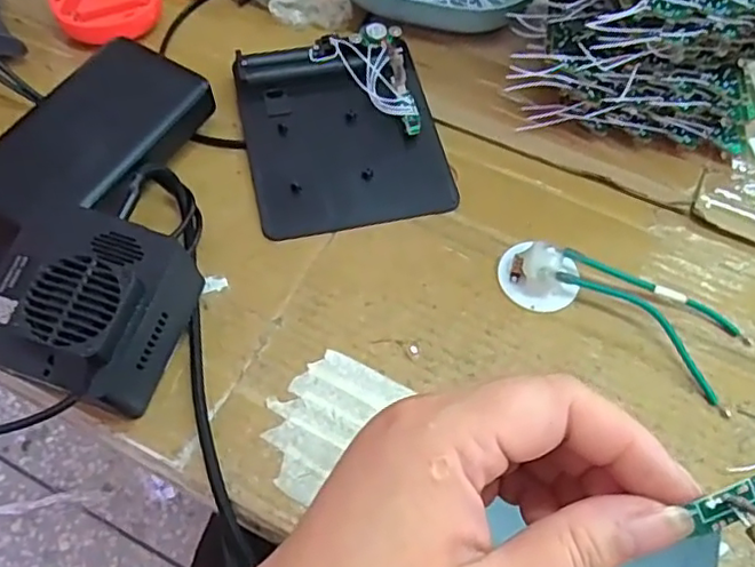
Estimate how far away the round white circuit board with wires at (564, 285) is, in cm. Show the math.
Edges: (501, 287), (729, 411)
Real size ≈ 13.3 cm
Apparent size = √((729 − 501)² + (411 − 287)²) = 260 px
Focal length ≈ 670 px
Distance from the camera = focal length × real size ÷ apparent size = 670 × 13.3 ÷ 260 = 34.3 cm
